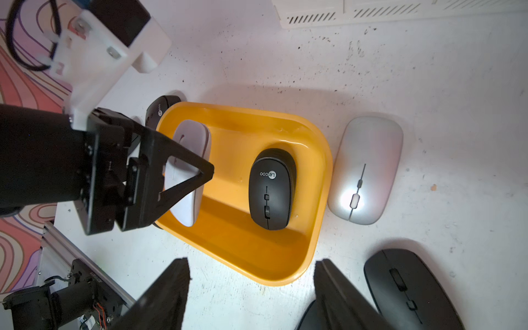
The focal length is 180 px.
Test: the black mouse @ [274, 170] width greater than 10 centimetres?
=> Nope
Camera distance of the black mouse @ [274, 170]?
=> 22.7 centimetres
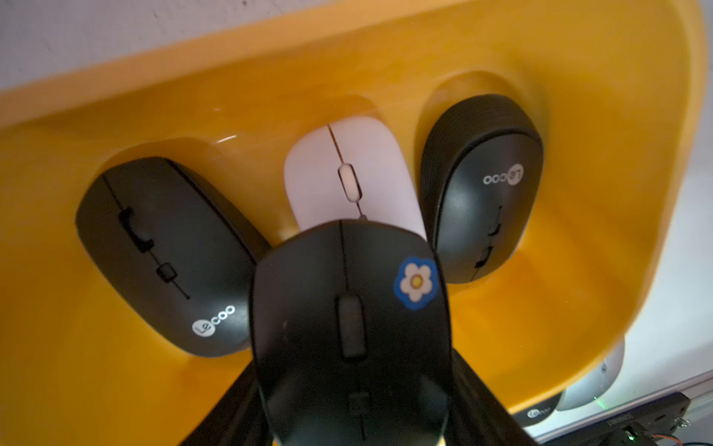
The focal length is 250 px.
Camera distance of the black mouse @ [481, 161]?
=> 11.3 centimetres
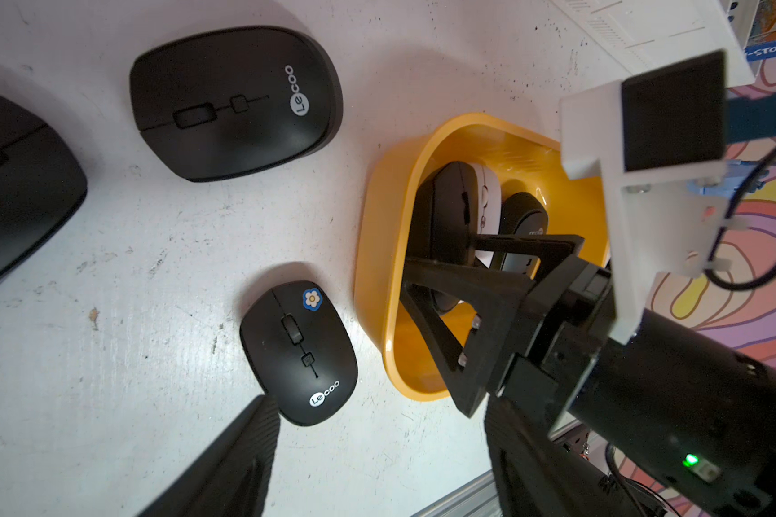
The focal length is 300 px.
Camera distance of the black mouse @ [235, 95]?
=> 13.5 centimetres
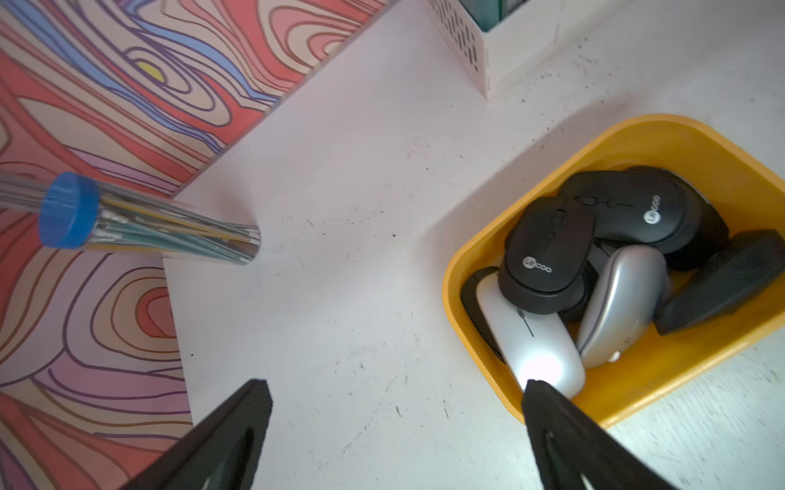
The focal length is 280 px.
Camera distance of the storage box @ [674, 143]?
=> 23.5 centimetres
